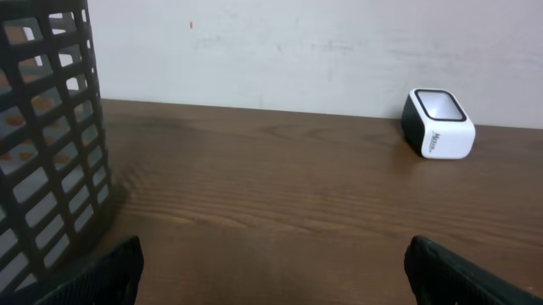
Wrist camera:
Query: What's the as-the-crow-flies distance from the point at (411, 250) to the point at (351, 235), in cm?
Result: 23.9 centimeters
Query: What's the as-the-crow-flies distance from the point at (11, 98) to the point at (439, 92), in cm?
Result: 57.4 centimeters
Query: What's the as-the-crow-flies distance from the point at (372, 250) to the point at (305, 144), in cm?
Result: 23.6 centimeters
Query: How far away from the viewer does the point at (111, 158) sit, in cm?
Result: 42.6 centimeters
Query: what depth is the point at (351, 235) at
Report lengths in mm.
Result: 318 millimeters
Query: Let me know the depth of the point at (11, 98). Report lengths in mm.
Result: 164 millimeters
